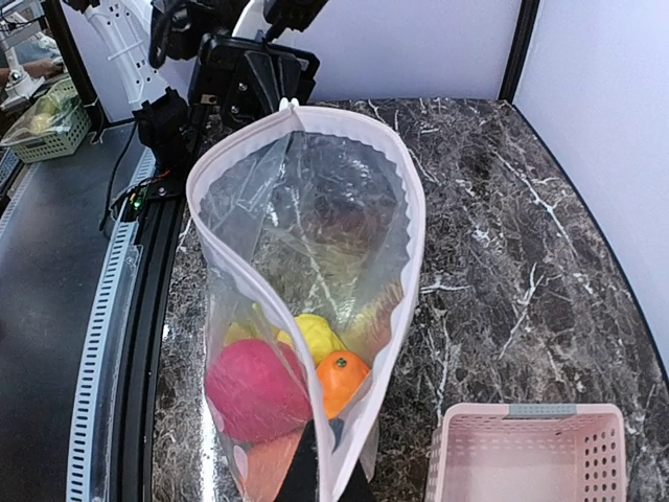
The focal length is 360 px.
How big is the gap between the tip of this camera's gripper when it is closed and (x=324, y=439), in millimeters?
16

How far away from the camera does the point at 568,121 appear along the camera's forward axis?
576 millimetres

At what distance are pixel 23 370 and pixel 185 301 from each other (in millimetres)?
296

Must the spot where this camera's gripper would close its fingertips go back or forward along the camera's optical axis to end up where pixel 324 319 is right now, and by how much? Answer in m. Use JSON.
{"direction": "forward", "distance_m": 0.197}

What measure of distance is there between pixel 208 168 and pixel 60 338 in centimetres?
44.6

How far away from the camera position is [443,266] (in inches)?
18.72

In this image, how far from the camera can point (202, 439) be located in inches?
13.80

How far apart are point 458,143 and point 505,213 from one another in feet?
0.602

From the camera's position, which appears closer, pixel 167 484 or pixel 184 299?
pixel 167 484

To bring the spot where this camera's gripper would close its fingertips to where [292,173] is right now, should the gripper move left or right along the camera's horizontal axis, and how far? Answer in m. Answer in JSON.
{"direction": "left", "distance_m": 0.020}

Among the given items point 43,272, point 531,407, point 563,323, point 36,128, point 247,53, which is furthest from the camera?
point 36,128

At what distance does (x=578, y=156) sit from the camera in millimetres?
562

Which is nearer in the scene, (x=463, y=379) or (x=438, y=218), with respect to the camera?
(x=463, y=379)

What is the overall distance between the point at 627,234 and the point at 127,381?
79.5 cm

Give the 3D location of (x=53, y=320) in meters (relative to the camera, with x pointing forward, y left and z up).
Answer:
(0.437, 0.418, -0.106)

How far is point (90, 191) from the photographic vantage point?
59.9 centimetres

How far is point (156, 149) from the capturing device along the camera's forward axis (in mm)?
563

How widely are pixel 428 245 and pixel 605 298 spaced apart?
299mm

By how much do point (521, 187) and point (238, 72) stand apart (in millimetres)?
530

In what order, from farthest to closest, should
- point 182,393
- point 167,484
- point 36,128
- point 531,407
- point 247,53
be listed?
point 36,128 > point 182,393 > point 167,484 > point 531,407 > point 247,53

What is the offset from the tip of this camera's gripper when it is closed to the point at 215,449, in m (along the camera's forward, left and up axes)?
(0.251, 0.121, -0.167)

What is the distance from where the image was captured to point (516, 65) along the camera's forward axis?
0.692m

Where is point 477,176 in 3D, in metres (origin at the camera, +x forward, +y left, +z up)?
(0.579, -0.266, 0.132)

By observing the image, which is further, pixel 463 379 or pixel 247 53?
pixel 463 379

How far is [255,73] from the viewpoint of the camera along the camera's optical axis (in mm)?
216

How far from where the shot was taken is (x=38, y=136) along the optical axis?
2.007ft

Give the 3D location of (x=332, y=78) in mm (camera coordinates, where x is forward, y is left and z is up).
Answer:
(735, -18, 384)
